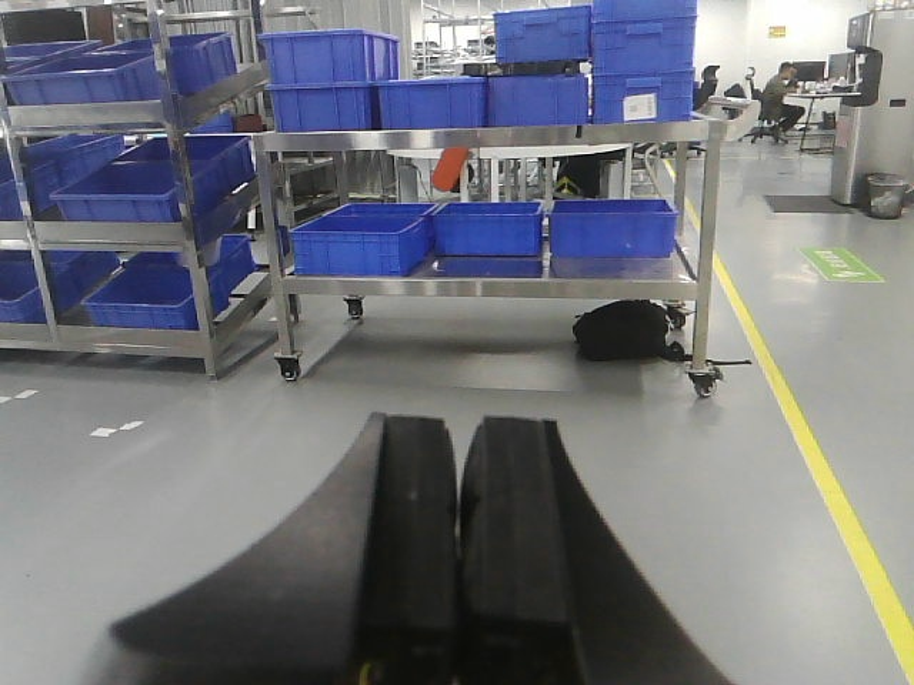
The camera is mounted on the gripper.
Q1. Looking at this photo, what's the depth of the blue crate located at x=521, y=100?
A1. 2209 millimeters

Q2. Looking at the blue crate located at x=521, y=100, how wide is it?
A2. 144 millimeters

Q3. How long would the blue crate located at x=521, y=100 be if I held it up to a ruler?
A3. 302 millimeters

